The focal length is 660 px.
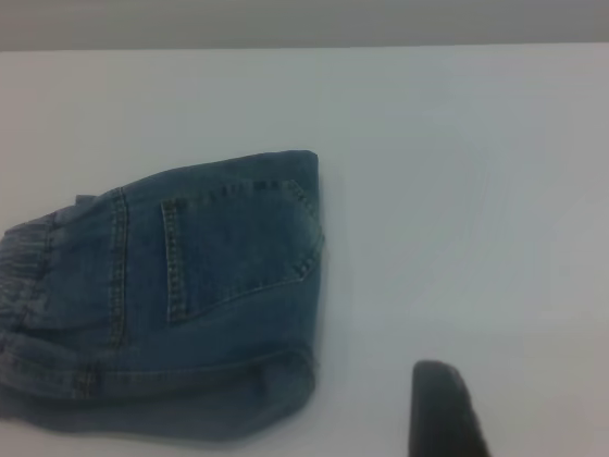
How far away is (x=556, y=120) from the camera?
2.000ft

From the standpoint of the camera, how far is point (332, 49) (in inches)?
27.85

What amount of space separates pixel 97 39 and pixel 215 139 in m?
0.304

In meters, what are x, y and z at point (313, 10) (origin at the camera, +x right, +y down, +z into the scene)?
(0.011, -0.254, 0.772)

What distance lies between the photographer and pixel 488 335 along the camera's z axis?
18.98 inches

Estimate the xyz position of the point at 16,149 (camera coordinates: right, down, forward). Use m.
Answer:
(-0.283, -0.078, 0.659)

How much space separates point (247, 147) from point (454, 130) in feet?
0.637

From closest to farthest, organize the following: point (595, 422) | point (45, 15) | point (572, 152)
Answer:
point (595, 422), point (572, 152), point (45, 15)

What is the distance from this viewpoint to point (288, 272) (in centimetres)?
52.4

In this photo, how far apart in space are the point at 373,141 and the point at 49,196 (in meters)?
0.303

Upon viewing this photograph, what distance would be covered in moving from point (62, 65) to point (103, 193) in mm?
215

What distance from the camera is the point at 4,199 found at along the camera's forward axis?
24.33 inches

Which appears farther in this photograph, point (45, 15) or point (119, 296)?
point (45, 15)

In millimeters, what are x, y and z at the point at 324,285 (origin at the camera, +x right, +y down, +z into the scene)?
(16, 45, 521)

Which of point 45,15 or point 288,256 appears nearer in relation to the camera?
point 288,256

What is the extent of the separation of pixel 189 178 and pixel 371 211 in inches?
6.37

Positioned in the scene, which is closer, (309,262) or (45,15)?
(309,262)

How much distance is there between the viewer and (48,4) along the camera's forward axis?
0.809 meters

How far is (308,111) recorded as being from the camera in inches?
25.63

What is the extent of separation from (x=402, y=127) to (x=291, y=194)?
13.8 cm

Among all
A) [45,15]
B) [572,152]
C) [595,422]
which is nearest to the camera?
[595,422]

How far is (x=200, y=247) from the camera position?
1.787 feet

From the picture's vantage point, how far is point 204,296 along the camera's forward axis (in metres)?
0.517
